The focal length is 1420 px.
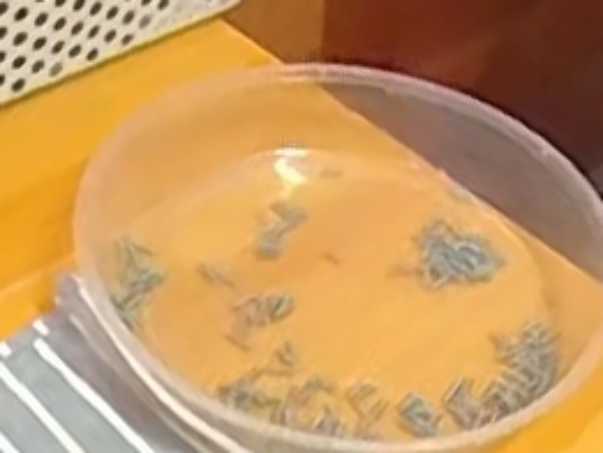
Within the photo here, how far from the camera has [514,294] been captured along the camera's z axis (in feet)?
2.103

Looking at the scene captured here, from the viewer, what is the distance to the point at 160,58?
0.752 metres

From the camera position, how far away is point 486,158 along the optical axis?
2.229ft

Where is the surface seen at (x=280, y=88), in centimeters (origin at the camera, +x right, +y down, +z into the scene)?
(-1.0, -6.8, 70.1)

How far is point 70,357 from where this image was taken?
579 mm

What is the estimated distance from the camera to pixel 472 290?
637 millimetres

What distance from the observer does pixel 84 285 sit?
57.7cm

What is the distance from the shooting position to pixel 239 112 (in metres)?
0.673

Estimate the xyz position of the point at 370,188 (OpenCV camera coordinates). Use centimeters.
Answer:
(3.3, -1.8, 68.0)

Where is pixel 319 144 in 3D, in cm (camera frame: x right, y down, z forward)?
(0.9, -4.1, 70.4)

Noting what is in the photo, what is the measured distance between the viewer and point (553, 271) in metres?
0.658

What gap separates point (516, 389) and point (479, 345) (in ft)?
0.106

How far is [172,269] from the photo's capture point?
62.1 cm
